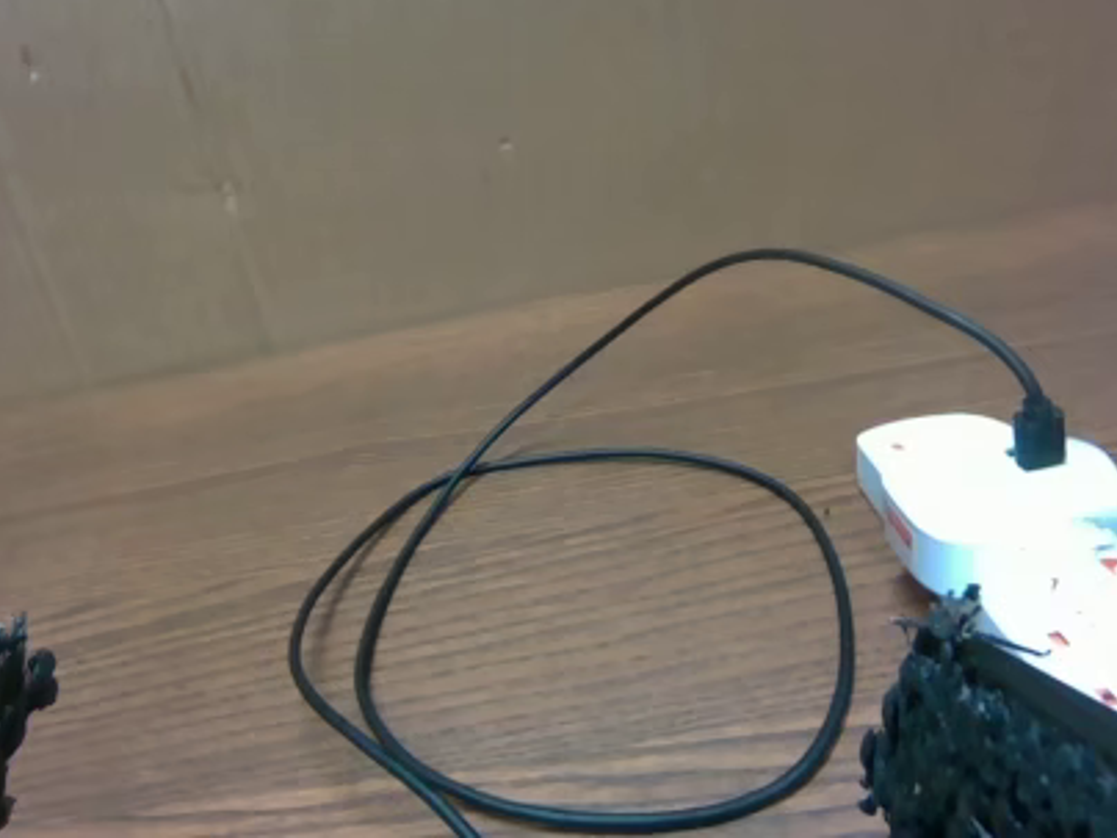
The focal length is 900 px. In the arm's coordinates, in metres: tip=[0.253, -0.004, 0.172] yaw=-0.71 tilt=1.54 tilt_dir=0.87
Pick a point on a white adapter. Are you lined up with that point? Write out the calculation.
White adapter: at (969, 510)
Going straight down, the gripper lands: below the picture
Error right in the picture: about 0.137 m
Error up in the picture: about 0.167 m
Picture right, in the arm's axes = (cos(yaw), sin(yaw)) = (cos(-0.71), sin(-0.71)) = (0.758, -0.652)
Picture up, in the arm's axes = (-sin(yaw), cos(yaw)) = (0.652, 0.758)
Move = error right * picture right + error up * picture up = 0.137 * (0.758, -0.652) + 0.167 * (0.652, 0.758) = (0.213, 0.037) m
Goal = tip + move = (0.253, -0.004) + (0.213, 0.037) = (0.466, 0.033) m
Distance to move = sqrt(0.213^2 + 0.037^2) = 0.216 m
Lined up (within 0.02 m)? 0.216 >= 0.02, so no
